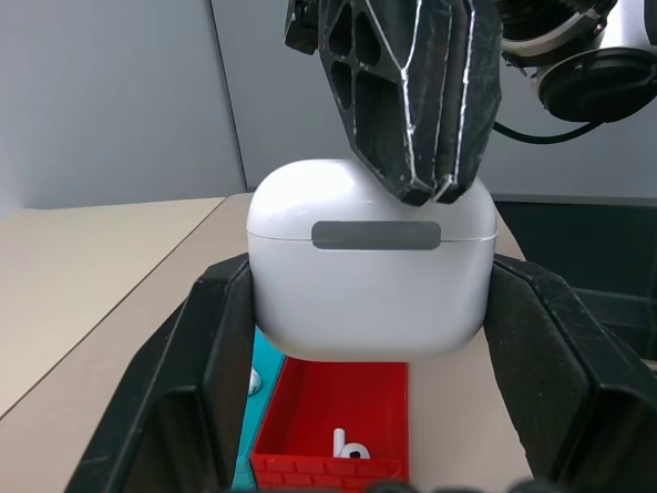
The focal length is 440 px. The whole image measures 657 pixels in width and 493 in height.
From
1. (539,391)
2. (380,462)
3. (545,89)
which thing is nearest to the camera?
(539,391)

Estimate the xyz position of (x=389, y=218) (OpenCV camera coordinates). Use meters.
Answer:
(0.012, -0.005, 0.084)

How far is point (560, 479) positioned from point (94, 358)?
388 millimetres

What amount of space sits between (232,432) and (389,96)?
0.198 ft

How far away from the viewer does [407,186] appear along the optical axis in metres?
0.064

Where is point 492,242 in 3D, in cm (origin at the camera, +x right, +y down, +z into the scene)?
(3.2, -0.1, 8.5)

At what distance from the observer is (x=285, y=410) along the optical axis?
0.867ft

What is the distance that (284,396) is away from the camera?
0.267m

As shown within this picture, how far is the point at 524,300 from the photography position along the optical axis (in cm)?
7.6

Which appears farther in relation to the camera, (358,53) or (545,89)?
(545,89)

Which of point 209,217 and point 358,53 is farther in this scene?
point 209,217

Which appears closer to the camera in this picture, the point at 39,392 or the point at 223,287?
the point at 223,287

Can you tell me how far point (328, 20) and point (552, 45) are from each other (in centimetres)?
21.0

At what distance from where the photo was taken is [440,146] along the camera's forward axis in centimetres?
6.5

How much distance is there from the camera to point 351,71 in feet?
0.249

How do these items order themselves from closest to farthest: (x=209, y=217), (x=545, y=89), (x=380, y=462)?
(x=380, y=462) → (x=545, y=89) → (x=209, y=217)

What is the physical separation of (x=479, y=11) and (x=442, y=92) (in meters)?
0.017

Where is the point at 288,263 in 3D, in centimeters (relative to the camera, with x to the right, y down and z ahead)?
(-0.8, 0.3, 8.7)

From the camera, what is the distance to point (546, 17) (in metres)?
0.226

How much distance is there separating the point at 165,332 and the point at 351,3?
64 mm

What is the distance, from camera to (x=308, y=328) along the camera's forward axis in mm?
90

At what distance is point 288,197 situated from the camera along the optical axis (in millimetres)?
85
